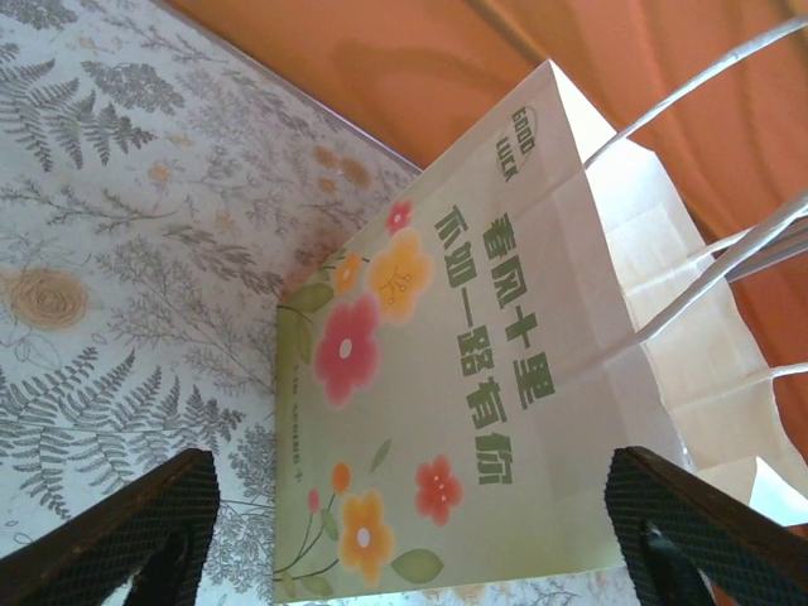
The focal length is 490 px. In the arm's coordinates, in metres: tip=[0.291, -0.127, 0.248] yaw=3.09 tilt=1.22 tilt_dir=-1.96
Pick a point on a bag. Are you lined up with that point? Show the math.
Bag: at (470, 366)
Spot straight below the gripper: (89, 584)
Offset right in the image ≈ 0.084 m
Offset up in the image ≈ 0.075 m
Image right, in the arm's axes = (cos(yaw), sin(yaw)) = (cos(3.09), sin(3.09)) = (-0.999, 0.052)
Image up, in the arm's axes = (-sin(yaw), cos(yaw)) = (-0.052, -0.999)
Move = offset right × image right + offset up × image up = 0.084 × (-0.999, 0.052) + 0.075 × (-0.052, -0.999) = (-0.088, -0.071) m
Target = tip + move = (0.291, -0.127) + (-0.088, -0.071) = (0.203, -0.198) m
Length of the move = √((-0.088)² + (-0.071)²) = 0.113 m
Lined up (within 0.02 m)? 0.113 ≥ 0.02, so no
